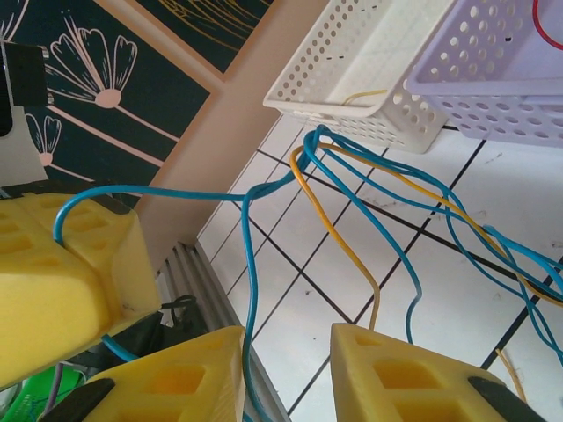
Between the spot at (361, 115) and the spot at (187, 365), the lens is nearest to the spot at (187, 365).
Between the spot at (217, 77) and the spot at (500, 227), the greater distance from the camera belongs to the spot at (217, 77).
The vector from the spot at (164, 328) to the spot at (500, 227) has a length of 0.369m.
